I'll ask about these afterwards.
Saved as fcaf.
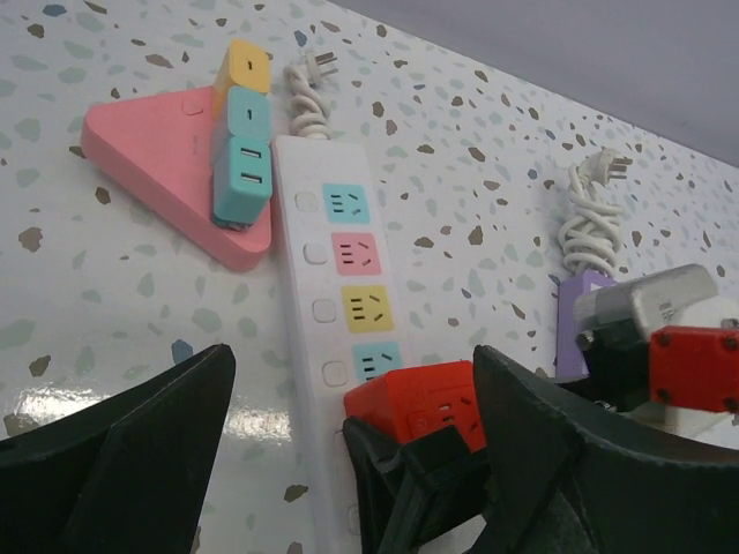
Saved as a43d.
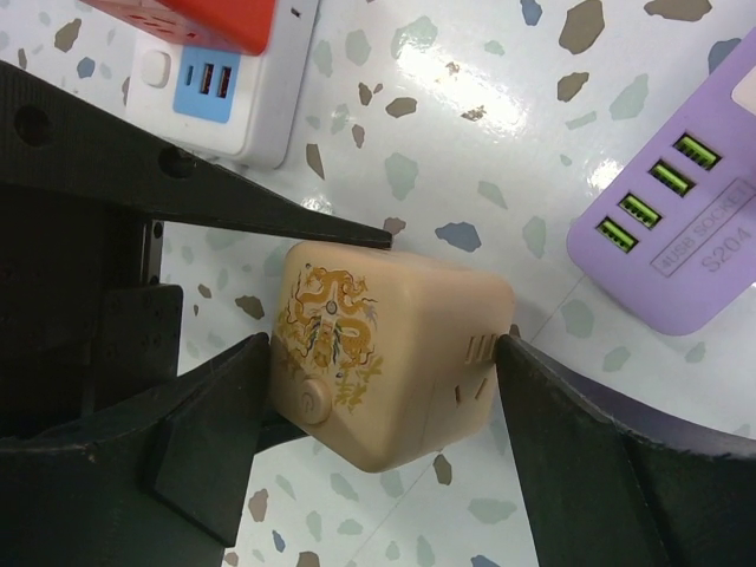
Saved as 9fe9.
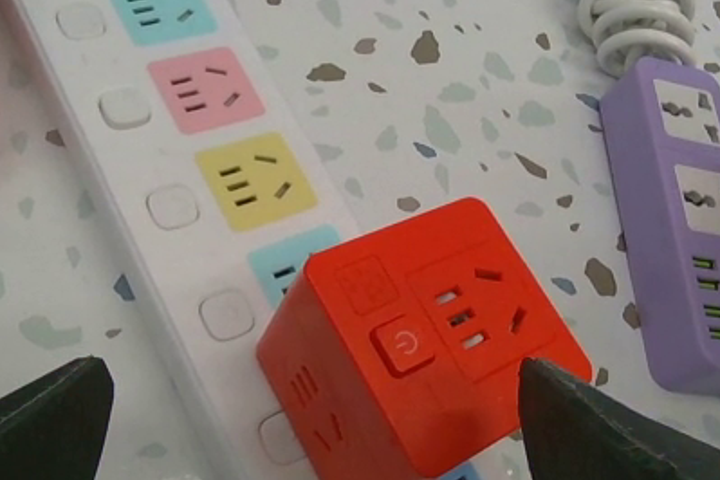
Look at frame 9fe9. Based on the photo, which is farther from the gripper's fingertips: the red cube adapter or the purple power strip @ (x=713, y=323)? purple power strip
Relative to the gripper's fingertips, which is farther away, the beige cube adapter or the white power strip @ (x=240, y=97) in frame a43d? white power strip
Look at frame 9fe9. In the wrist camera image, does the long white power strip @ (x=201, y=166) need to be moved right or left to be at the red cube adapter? right
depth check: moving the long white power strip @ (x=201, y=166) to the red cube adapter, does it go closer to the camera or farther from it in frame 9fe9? closer
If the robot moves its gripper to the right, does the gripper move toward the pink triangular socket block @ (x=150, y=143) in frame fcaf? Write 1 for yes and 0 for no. 0
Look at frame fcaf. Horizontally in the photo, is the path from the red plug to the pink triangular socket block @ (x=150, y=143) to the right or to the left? left
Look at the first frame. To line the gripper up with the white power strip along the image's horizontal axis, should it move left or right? left
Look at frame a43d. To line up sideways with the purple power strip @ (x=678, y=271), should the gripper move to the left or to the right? right
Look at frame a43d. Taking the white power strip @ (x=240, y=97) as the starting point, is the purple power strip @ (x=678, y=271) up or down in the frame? down
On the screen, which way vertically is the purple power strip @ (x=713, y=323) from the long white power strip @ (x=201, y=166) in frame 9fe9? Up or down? down
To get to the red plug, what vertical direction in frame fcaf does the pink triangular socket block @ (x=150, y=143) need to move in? down
